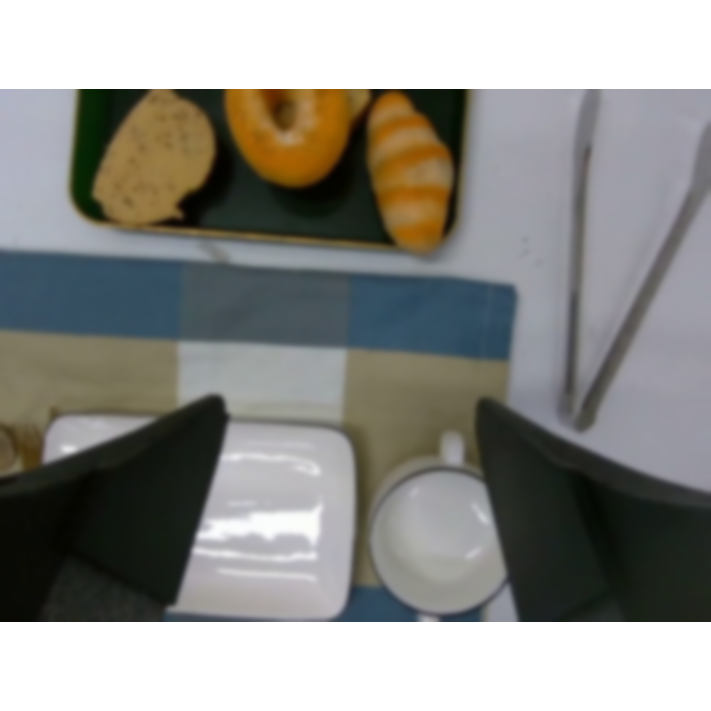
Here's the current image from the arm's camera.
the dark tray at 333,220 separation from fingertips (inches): 9.4
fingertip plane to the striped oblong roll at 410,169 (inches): 8.7
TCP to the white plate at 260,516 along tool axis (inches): 1.7
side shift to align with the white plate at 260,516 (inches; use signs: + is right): -3.1
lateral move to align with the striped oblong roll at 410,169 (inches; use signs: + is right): +1.4
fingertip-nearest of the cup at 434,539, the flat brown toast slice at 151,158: cup
